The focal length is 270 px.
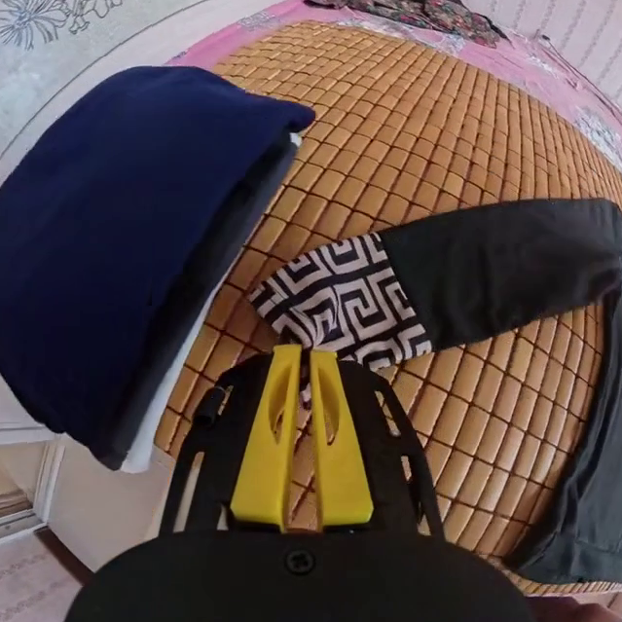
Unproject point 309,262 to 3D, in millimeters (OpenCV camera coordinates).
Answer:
(-2, -40, 224)

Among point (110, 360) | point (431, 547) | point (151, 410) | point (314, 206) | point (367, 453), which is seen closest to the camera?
point (431, 547)

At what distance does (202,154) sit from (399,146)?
9.46 inches

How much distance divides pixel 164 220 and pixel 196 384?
0.431 feet

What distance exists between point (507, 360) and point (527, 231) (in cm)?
14.9

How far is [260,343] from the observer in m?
0.216

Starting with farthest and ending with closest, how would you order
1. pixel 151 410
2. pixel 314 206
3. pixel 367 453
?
pixel 314 206 → pixel 151 410 → pixel 367 453

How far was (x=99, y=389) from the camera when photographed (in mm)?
130

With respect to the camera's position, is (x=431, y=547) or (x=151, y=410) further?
(x=151, y=410)

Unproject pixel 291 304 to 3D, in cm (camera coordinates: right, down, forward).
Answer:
(-1.5, -0.5, 21.5)

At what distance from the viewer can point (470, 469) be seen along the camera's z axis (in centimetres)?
17.9

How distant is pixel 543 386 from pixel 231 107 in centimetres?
34.2

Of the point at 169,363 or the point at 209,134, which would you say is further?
the point at 169,363

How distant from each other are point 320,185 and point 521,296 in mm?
221

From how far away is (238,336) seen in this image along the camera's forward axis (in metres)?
0.218

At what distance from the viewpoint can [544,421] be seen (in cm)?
18.7

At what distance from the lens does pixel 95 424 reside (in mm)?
131

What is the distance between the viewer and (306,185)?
0.262 m

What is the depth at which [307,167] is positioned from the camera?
27.0cm

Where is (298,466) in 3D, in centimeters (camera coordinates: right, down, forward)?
(-1.0, 11.9, 18.9)

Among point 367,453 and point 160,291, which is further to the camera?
point 160,291

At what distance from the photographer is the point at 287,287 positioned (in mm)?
220

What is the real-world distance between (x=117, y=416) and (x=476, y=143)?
48.1cm
